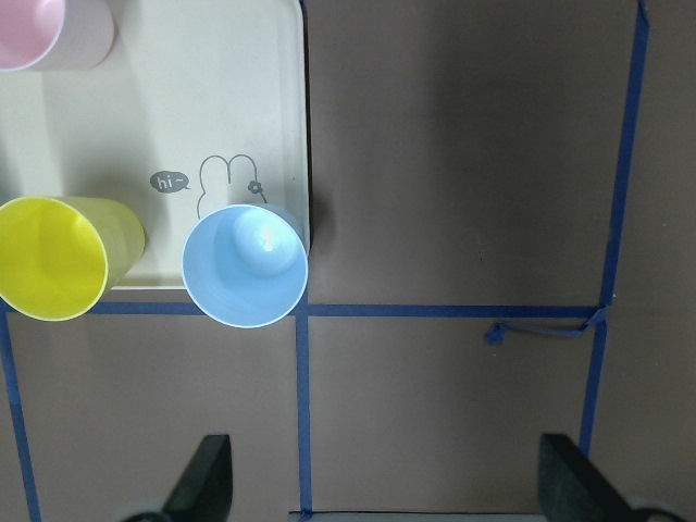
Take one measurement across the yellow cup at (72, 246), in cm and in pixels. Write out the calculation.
True span ≈ 7.4 cm
Edges: (72, 197), (72, 318)
Apparent span = 318 - 197 = 121 px
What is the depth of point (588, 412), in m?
0.422
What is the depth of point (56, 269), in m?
0.349
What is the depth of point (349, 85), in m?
0.357
